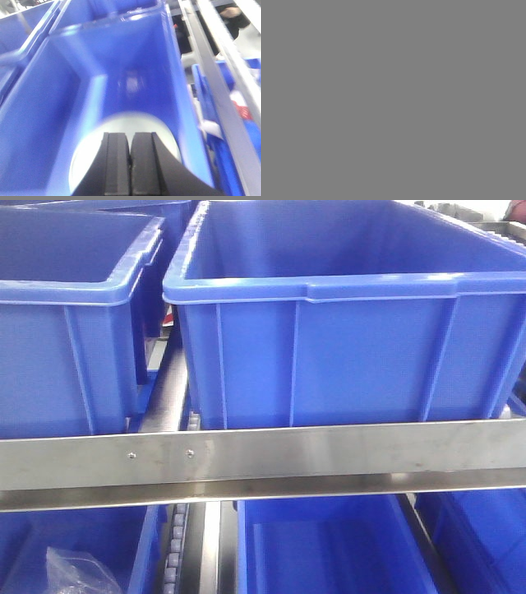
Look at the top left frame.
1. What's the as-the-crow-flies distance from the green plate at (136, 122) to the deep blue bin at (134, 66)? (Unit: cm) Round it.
24 cm
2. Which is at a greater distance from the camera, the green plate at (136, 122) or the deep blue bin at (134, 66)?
The deep blue bin
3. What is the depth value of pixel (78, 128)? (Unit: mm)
549 mm
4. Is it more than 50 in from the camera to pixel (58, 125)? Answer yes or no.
No
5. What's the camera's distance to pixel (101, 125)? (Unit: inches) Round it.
19 in
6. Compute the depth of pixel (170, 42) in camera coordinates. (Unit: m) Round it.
0.43 m
